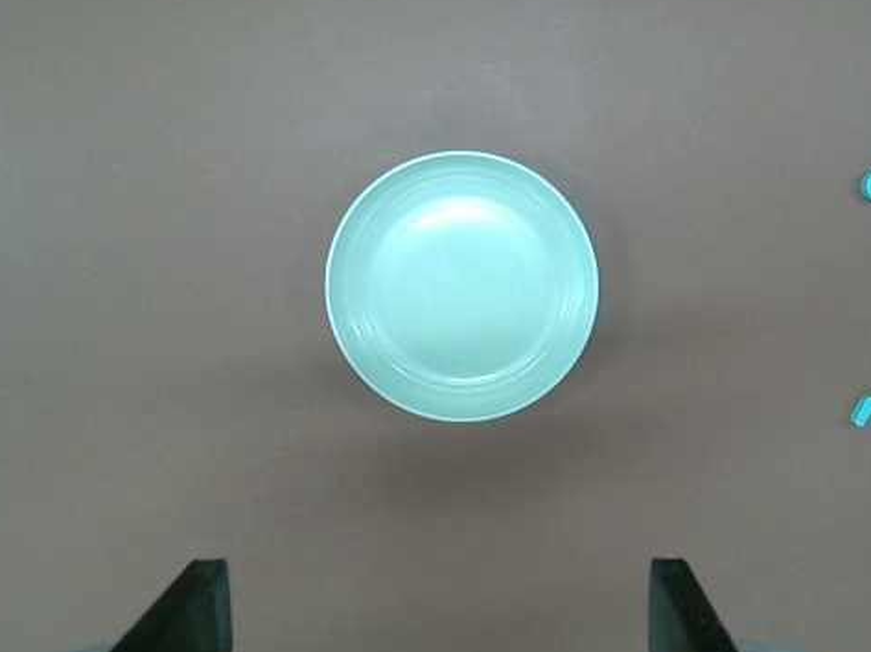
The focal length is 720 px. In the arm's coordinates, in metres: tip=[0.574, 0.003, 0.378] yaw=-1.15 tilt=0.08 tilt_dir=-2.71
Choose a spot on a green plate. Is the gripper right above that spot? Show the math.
Green plate: pixel (463, 277)
Going straight down, the gripper lands at: (472, 306)
Gap right in the picture ≈ -0.006 m
Gap up in the picture ≈ 0.023 m
Picture right, in the arm's axes = (cos(yaw), sin(yaw)) = (cos(-1.15), sin(-1.15)) = (0.408, -0.913)
Picture up, in the arm's axes = (-sin(yaw), cos(yaw)) = (0.913, 0.408)
Move = gap right × picture right + gap up × picture up = -0.006 × (0.408, -0.913) + 0.023 × (0.913, 0.408) = (0.019, 0.015) m
New position = tip + move = (0.574, 0.003) + (0.019, 0.015) = (0.593, 0.018) m
Length of the move = √(0.019² + 0.015²) = 0.024 m
Lined up (within 0.02 m)? 0.024 ≥ 0.02, so no
